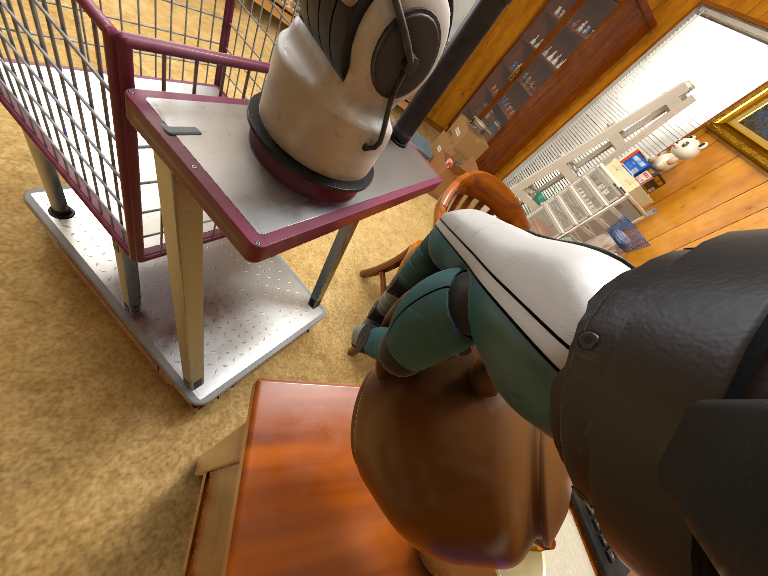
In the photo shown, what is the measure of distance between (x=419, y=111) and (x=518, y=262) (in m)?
0.593

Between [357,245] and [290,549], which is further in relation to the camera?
[357,245]

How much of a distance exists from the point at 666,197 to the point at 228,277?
2.806 meters

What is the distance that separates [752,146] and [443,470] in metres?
2.808

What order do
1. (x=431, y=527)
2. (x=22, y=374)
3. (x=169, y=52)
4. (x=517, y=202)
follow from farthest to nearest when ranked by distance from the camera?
(x=517, y=202)
(x=22, y=374)
(x=169, y=52)
(x=431, y=527)

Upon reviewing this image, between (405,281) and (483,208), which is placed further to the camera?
(483,208)

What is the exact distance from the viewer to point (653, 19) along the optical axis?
2.209 m

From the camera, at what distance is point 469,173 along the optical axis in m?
1.077

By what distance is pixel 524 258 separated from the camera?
71 mm

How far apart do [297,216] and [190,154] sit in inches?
4.73

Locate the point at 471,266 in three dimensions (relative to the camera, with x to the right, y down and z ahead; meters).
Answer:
(0.028, -0.007, 0.087)

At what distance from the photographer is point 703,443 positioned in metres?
0.023

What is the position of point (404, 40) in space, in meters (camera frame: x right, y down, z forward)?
(0.017, -0.207, 0.230)

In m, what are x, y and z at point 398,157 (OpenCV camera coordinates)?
(0.030, -0.273, 0.575)

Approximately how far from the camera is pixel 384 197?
46.5 centimetres

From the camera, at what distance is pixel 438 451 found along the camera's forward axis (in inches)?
5.44

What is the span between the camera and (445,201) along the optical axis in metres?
1.005

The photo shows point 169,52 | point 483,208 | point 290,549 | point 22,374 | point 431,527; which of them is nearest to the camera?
point 431,527

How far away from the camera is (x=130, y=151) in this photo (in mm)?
353

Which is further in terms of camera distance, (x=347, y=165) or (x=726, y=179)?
(x=726, y=179)

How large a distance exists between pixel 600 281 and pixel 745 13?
11.452ft

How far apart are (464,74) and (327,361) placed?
12.552 ft

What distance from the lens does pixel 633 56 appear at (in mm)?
2358
